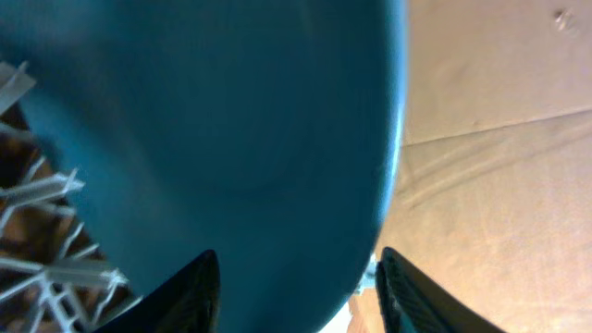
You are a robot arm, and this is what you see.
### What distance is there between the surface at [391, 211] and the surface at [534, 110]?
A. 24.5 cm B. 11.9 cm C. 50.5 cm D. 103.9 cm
A

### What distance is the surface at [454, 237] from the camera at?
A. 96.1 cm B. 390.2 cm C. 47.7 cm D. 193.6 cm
C

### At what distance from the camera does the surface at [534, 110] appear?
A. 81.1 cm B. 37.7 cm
B

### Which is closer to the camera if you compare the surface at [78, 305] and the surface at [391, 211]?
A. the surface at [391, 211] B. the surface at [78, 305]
B

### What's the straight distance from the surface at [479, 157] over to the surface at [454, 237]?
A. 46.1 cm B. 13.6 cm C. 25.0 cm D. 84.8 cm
B

